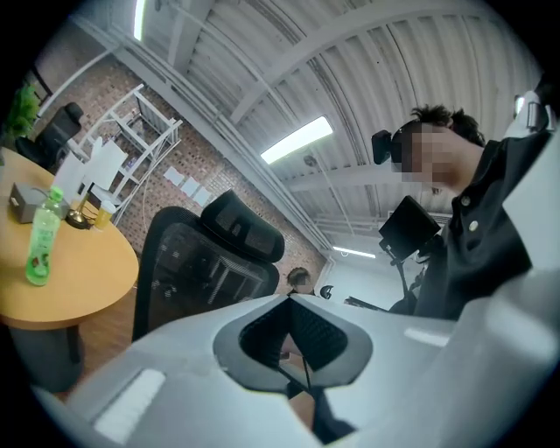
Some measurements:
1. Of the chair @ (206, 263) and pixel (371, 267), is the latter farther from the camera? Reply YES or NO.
YES
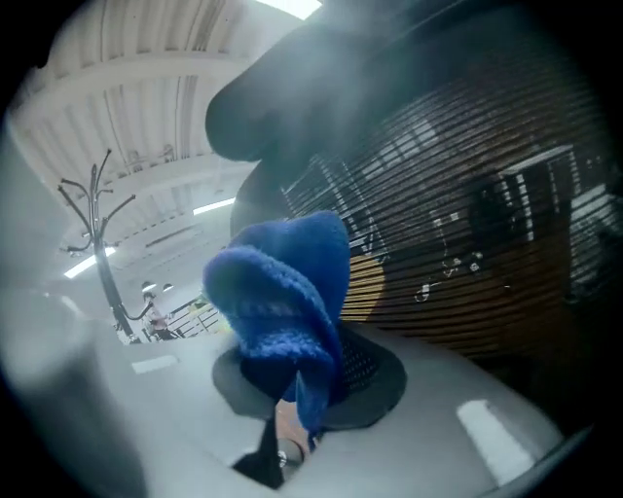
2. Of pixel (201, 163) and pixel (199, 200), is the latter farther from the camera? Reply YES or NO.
YES
